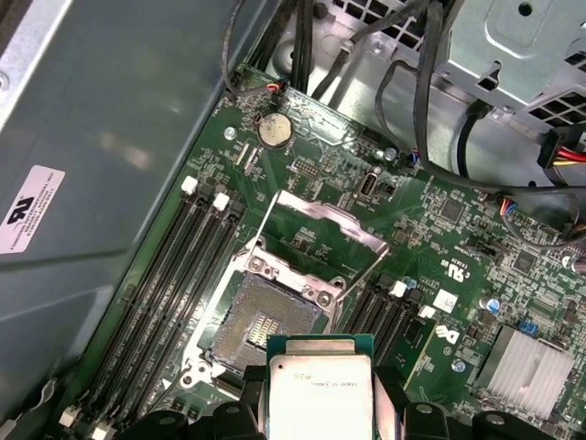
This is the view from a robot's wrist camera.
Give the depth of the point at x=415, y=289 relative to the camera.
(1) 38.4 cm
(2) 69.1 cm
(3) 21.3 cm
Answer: 3
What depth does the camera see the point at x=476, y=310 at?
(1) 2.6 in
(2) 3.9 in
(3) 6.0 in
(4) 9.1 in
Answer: 4
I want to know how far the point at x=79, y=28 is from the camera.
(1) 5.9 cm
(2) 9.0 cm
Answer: 2
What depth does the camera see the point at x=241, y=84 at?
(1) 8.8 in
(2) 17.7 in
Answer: 1
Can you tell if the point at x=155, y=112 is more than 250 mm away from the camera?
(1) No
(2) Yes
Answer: 1
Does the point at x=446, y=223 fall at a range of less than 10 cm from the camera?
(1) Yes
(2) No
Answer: 2
